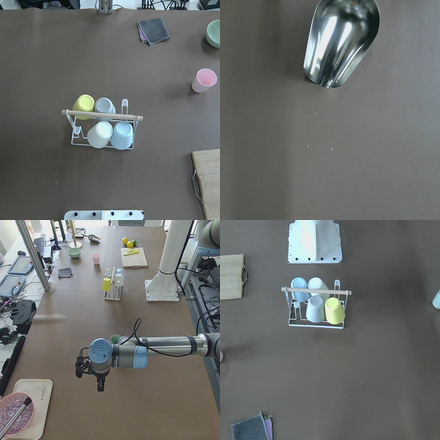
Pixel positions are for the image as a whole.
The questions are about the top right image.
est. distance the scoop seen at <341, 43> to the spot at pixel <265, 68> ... 12.8 cm.
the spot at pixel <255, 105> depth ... 34.3 cm.
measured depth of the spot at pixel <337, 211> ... 35.3 cm.
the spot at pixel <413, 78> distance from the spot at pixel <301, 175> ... 24.5 cm.
